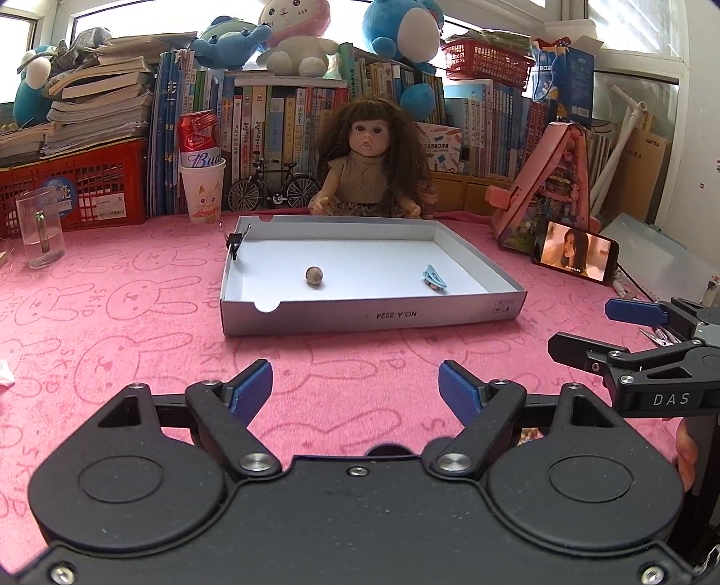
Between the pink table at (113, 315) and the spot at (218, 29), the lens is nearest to the pink table at (113, 315).
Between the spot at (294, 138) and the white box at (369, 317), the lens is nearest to the white box at (369, 317).
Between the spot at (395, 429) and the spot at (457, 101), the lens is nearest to the spot at (395, 429).
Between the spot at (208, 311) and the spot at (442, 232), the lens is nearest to the spot at (208, 311).
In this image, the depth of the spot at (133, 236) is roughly 433mm.
